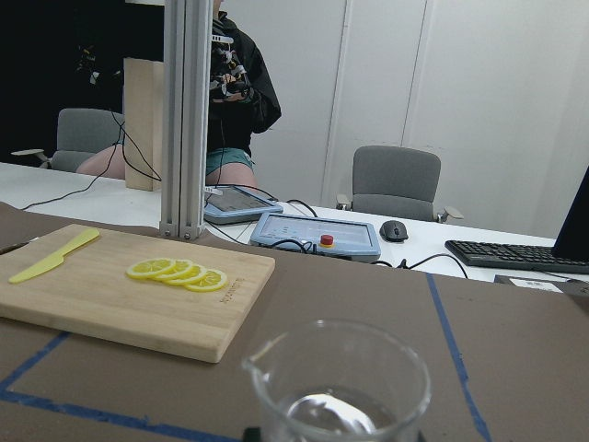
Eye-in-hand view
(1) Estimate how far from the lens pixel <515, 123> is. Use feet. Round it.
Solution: 8 feet
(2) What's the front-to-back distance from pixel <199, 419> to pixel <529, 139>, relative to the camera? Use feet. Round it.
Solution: 7 feet
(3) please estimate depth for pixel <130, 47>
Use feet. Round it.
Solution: 4 feet
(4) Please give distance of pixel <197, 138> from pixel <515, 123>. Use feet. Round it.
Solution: 7 feet
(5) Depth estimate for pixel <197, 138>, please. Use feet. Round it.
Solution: 2 feet
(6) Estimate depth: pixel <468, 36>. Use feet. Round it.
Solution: 7 feet
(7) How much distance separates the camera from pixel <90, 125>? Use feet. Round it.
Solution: 8 feet
